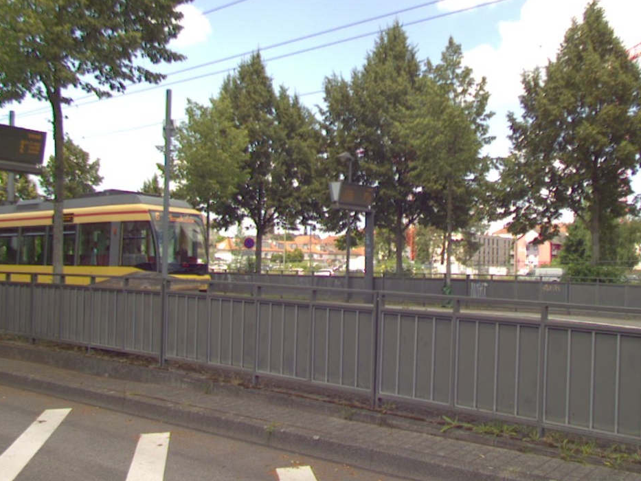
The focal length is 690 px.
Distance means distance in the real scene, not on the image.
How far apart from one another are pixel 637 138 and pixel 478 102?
10581mm

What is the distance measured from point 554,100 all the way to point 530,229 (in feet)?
18.0

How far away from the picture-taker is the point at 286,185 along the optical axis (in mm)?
37345

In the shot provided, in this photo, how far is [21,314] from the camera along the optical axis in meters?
9.42

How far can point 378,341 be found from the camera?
5.59 metres

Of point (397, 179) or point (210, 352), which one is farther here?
point (397, 179)

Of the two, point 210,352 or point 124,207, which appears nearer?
point 210,352

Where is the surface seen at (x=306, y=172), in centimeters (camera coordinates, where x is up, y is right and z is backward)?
(364, -74, -3763)

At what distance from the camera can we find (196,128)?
85.7ft

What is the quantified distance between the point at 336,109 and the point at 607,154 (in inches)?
485

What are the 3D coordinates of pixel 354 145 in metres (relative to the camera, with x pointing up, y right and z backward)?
(4.28, 1.59, -31.85)

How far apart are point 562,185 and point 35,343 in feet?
80.1

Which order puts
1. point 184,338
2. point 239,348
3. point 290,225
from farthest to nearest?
point 290,225 > point 184,338 > point 239,348

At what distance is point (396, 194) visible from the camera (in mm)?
31969

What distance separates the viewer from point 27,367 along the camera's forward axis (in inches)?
340

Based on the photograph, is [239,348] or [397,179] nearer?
[239,348]

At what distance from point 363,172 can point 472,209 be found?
18.1 ft

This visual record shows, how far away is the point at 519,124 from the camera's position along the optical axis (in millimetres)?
27600

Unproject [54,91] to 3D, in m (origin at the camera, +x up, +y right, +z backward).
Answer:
(2.07, -3.80, -9.95)

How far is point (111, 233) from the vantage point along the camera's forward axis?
19.6 m

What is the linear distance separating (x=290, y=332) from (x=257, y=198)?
117ft

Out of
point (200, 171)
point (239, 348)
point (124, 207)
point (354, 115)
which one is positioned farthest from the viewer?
point (354, 115)

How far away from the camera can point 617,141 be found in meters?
27.0
